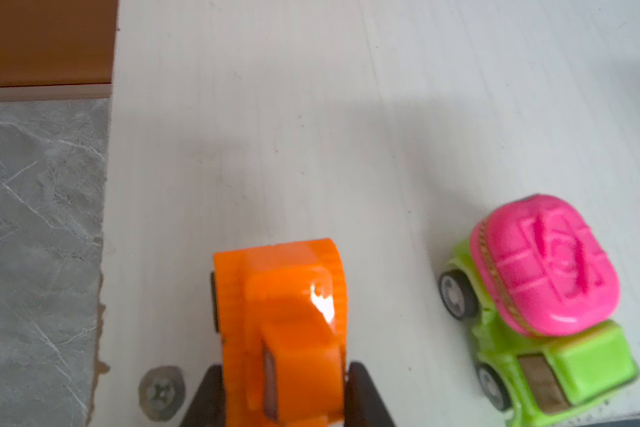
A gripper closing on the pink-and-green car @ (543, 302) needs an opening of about 1.4 inches.
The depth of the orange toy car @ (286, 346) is 2.9 inches.
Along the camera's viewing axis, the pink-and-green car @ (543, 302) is 3.5 inches out.
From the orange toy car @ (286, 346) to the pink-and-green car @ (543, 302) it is 2.3 inches.
